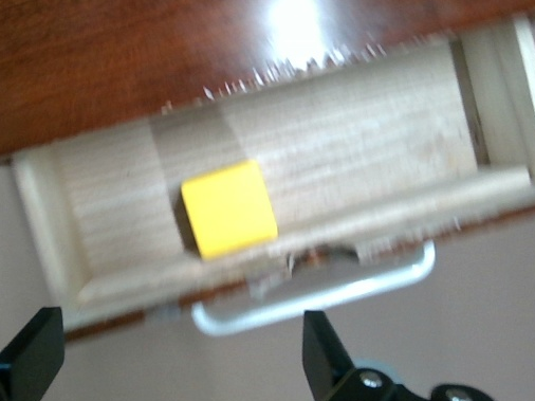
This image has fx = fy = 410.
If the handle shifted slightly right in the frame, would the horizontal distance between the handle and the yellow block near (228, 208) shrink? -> no
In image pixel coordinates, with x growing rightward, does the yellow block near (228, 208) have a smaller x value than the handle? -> yes
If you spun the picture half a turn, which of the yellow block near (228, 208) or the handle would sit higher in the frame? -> the handle
